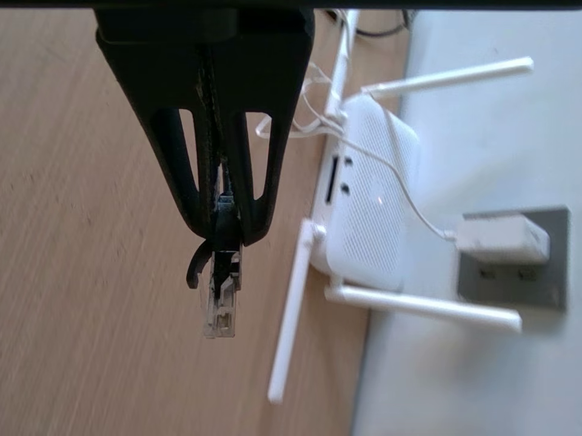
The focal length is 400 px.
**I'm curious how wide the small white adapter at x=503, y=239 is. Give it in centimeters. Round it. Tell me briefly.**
Probably around 4cm.

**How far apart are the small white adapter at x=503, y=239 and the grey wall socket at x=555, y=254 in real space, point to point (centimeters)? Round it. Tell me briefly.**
It comes to 4cm.

